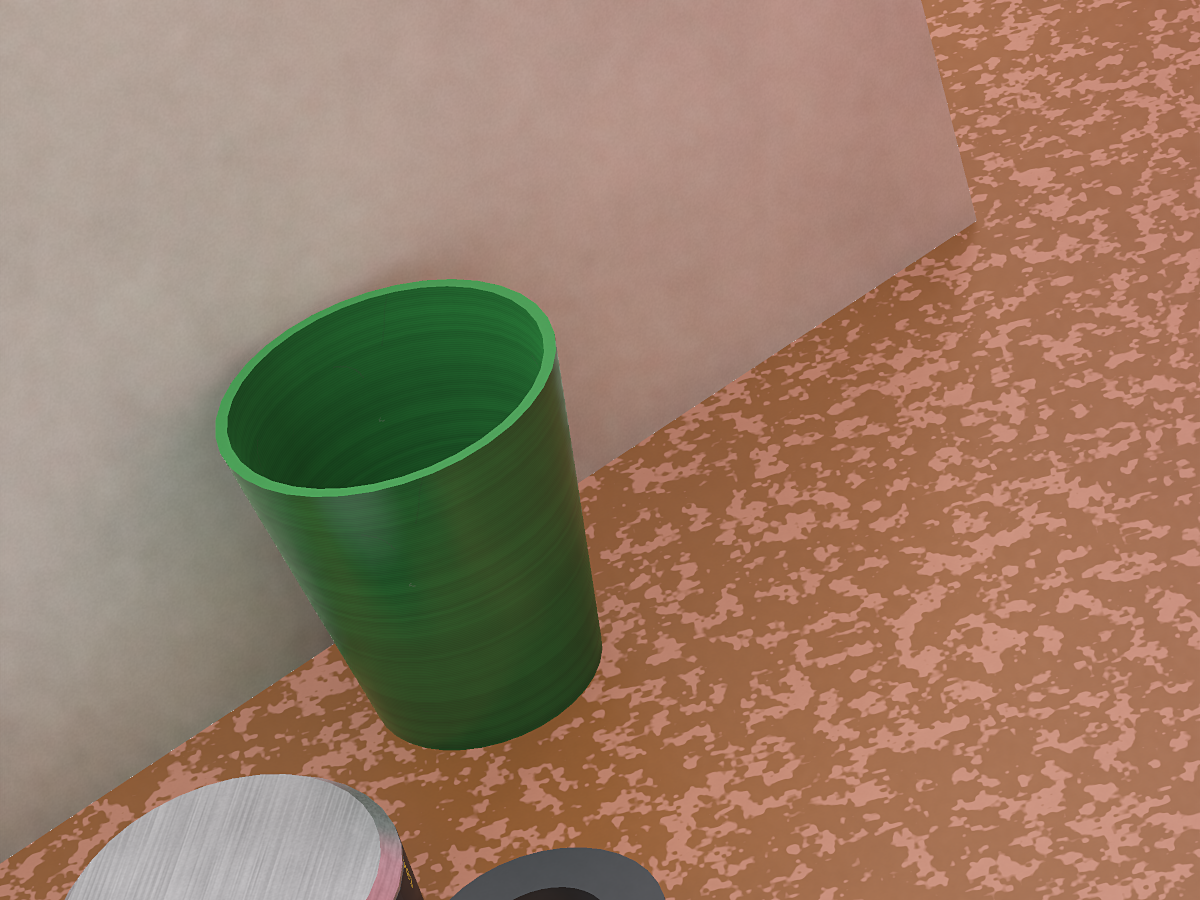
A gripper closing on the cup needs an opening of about 7.5 cm.
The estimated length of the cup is 11.6 cm.
